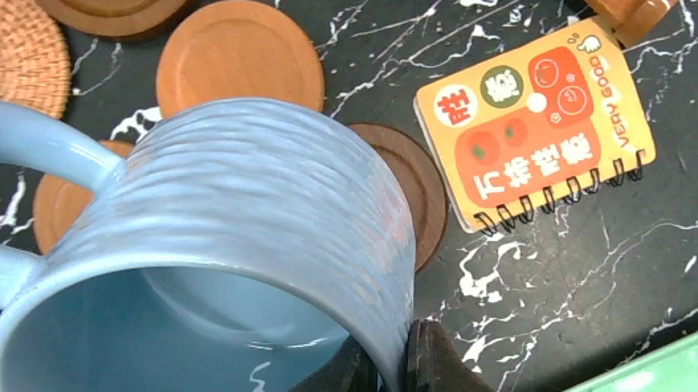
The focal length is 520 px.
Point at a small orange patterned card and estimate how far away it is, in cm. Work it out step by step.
Location: (527, 127)
Edges: (440, 166), (634, 88)
Span in pixels = sqrt((634 - 440)**2 + (166 - 88)**2) = 209 px
Actual span ~ 10.5 cm
Depth = focal length * actual span / span in pixels = 520 * 10.5 / 209 = 26.1 cm
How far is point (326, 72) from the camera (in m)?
0.28
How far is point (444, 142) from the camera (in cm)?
26.8
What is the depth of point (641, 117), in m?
0.26
